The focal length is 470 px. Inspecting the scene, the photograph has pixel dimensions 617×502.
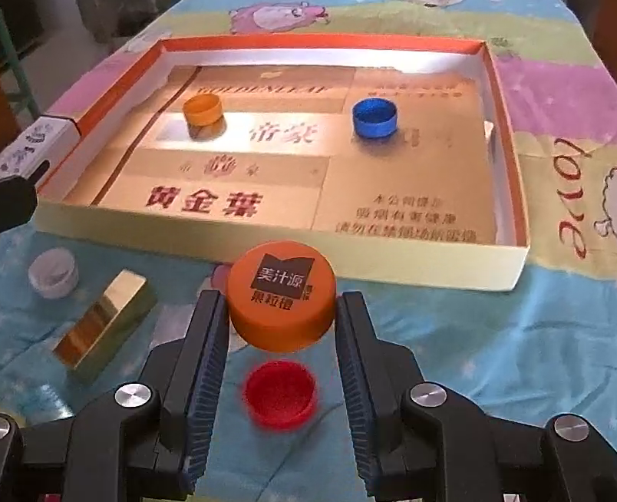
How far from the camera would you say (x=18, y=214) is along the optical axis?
15.0 centimetres

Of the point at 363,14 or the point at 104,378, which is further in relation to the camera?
the point at 363,14

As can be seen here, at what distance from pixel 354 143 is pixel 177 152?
124 millimetres

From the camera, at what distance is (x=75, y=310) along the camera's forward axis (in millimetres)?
239

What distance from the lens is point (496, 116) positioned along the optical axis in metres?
0.29

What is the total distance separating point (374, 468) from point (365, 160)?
23.9cm

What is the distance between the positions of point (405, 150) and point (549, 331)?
0.15 m

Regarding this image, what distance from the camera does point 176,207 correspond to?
28.5 centimetres

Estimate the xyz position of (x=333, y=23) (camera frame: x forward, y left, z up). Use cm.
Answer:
(46.6, -2.9, 24.2)

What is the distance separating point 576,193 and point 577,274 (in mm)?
68

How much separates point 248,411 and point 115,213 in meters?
0.13

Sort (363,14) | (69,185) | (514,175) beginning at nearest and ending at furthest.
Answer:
(514,175) < (69,185) < (363,14)

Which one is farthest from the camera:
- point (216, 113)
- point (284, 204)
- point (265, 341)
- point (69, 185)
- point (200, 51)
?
point (200, 51)

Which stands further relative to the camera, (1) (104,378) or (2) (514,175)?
(2) (514,175)

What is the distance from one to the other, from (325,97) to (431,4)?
10.24 inches

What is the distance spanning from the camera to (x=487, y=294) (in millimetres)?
224

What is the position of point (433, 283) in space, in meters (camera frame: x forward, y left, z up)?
(0.229, -0.062, -0.017)

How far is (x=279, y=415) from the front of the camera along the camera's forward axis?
0.19 metres

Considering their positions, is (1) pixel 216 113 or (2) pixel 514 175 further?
(1) pixel 216 113

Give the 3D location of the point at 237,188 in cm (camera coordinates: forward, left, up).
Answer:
(29.1, 4.4, 3.9)

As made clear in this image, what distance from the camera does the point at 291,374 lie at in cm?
19.7

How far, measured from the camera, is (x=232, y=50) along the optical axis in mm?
395

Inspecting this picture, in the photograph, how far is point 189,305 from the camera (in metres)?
0.24
